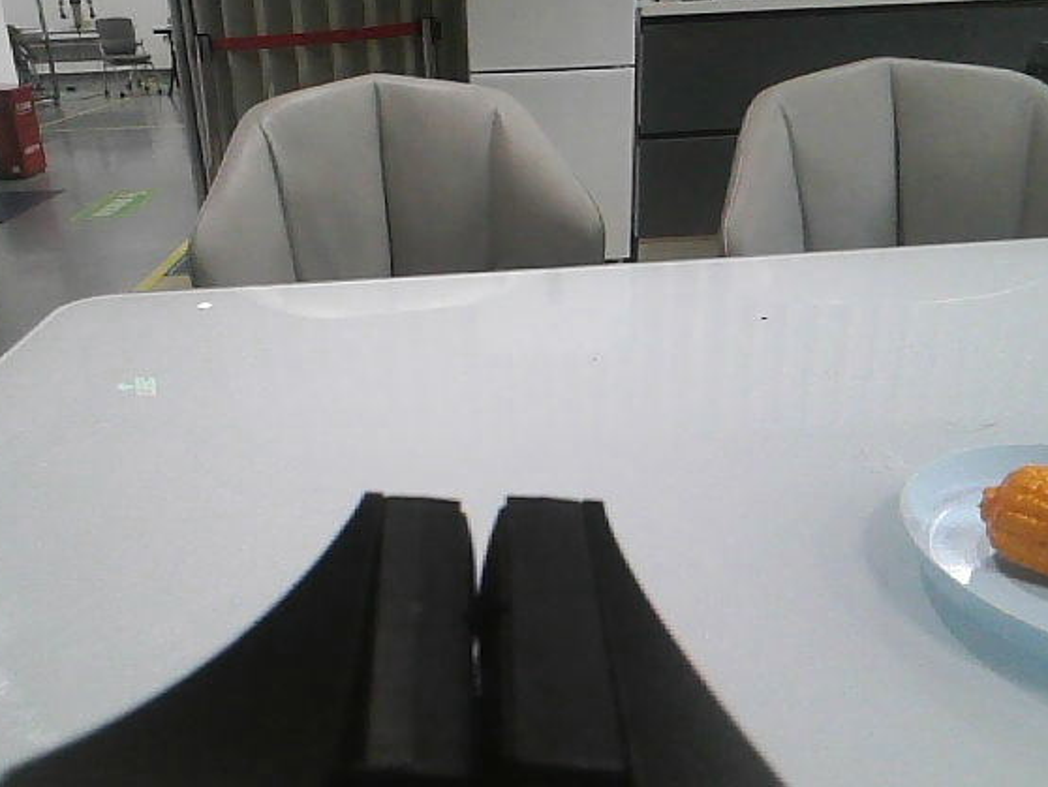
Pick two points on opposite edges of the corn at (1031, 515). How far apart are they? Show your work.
Actual span ~ 5.2 cm
Endpoints: (1031, 464), (1031, 579)
Span in the image = 579 - 464 = 115 px
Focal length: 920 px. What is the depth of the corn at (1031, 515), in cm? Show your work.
Distance = focal length * actual span / span in the image = 920 * 5.2 / 115 = 41.6 cm
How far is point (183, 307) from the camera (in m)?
0.854
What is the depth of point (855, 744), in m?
0.336
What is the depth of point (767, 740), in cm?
34.1
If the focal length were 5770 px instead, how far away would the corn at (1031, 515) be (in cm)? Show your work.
Distance = focal length * actual span / span in the image = 5770 * 5.2 / 115 = 260.9 cm
